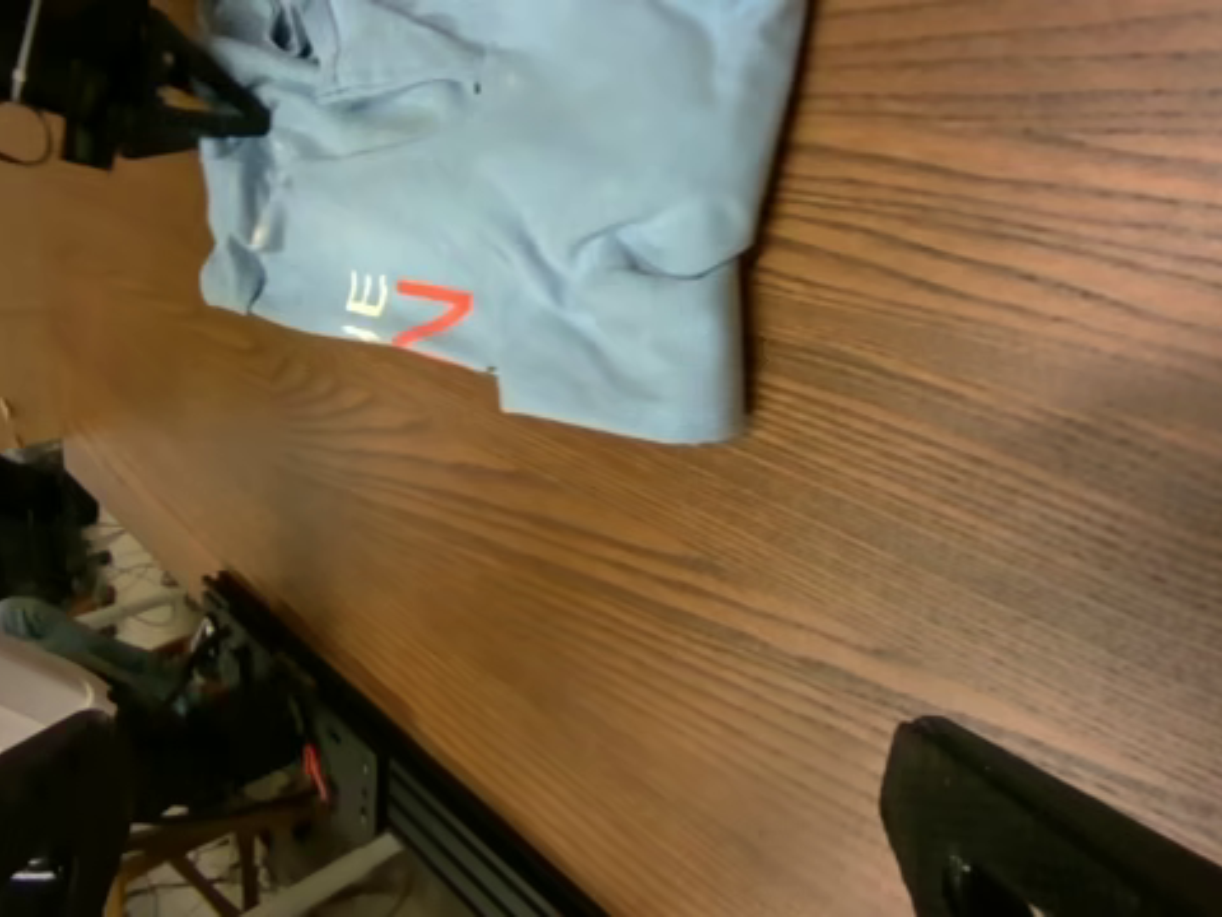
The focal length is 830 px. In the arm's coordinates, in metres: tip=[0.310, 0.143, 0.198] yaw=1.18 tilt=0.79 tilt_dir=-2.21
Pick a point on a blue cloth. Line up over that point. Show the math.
Blue cloth: at (482, 212)
Spot straight below the gripper: (1015, 447)
Offset right in the image ≈ -0.203 m
Offset up in the image ≈ 0.069 m
Image right, in the arm's axes = (cos(yaw), sin(yaw)) = (cos(1.18), sin(1.18)) = (0.381, 0.925)
Image up, in the arm's axes = (-sin(yaw), cos(yaw)) = (-0.925, 0.381)
Move = offset right · image right + offset up · image up = -0.203 · (0.381, 0.925) + 0.069 · (-0.925, 0.381) = (-0.141, -0.161) m
Target = tip + move = (0.310, 0.143) + (-0.141, -0.161) = (0.169, -0.018) m
Length of the move = √((-0.141)² + (-0.161)²) = 0.214 m
Lined up to begin with (within 0.02 m)? 0.214 ≥ 0.02, so no
